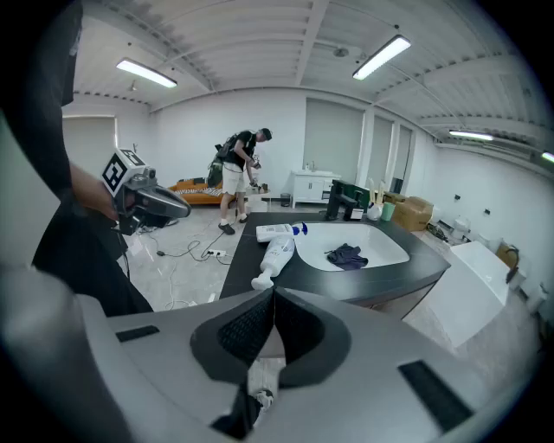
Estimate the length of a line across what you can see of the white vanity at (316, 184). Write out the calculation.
Real size ≈ 69.6 cm
Endpoints: (316, 170), (316, 202)
Size in pixels = 202 − 170 = 32 px
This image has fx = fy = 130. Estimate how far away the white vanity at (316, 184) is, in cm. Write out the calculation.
Depth = focal length × real size ÷ size in pixels = 130 × 69.6 ÷ 32 = 282.8 cm
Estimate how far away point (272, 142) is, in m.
2.627
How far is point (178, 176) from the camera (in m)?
2.798
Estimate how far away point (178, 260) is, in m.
1.301
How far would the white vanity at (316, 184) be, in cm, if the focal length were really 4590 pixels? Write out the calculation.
Depth = focal length × real size ÷ size in pixels = 4590 × 69.6 ÷ 32 = 9983.2 cm
